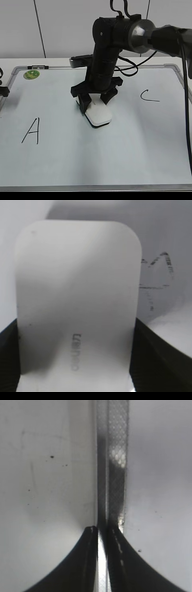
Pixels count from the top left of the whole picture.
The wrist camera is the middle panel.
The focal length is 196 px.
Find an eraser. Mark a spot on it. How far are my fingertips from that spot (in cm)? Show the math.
Where the fingertips would meet: pixel (75, 329), depth ≈ 12.1 cm
Eraser: pixel (76, 296), depth ≈ 9.5 cm
Forward = object depth - fingertip depth = 9.5 - 12.1 = -2.6 cm
Right of the fingertips ≈ 0.1 cm
Down from the fingertips ≈ -2.2 cm
Total distance = sqrt(forward^2 + right^2 + down^2) = sqrt((-2.6)^2 + 0.1^2 + (-2.2)^2) = 3.4 cm
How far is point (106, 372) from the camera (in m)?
0.105
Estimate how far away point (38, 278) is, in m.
0.094
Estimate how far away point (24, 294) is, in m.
0.096
